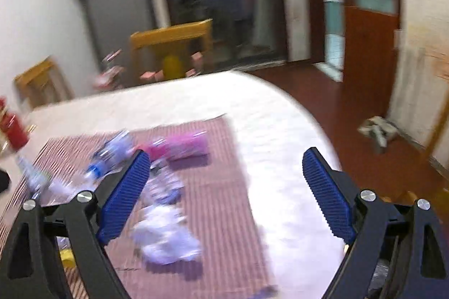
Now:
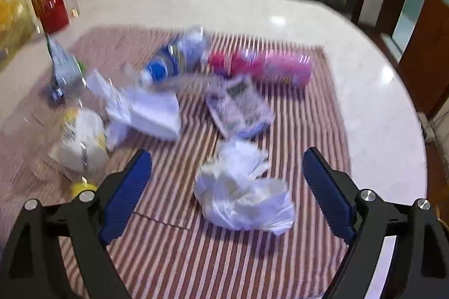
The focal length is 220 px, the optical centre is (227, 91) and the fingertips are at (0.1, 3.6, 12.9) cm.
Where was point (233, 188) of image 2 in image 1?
[156, 236]
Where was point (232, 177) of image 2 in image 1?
[155, 229]
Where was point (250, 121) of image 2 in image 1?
[167, 190]
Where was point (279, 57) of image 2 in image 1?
[177, 138]
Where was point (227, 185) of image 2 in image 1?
[152, 235]
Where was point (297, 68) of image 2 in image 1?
[194, 141]
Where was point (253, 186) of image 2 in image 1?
[166, 232]
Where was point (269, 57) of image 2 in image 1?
[170, 141]
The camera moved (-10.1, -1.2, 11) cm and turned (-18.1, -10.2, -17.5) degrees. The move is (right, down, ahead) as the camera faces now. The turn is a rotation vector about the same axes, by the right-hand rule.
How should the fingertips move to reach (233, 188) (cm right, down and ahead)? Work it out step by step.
Match in image 1: (156, 236)
Lens distortion: too large to triangulate
Depth by eye ≈ 19.2 cm
Right of the camera ≈ 0.5 cm
Down from the camera ≈ 9.1 cm
From the fingertips = (right, down, depth) − fingertips = (0.5, 9.1, 19.2) − (0.1, 3.6, 12.9) = (0.4, 5.5, 6.3) cm
Is that point where the fingertips would close? no
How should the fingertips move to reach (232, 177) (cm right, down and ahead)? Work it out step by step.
Match in image 1: (155, 229)
Lens distortion: too large to triangulate
Depth by eye ≈ 19.2 cm
Right of the camera ≈ 0.4 cm
Down from the camera ≈ 7.9 cm
From the fingertips = (right, down, depth) − fingertips = (0.4, 7.9, 19.2) − (0.1, 3.6, 12.9) = (0.3, 4.3, 6.3) cm
Is that point where the fingertips would close? no
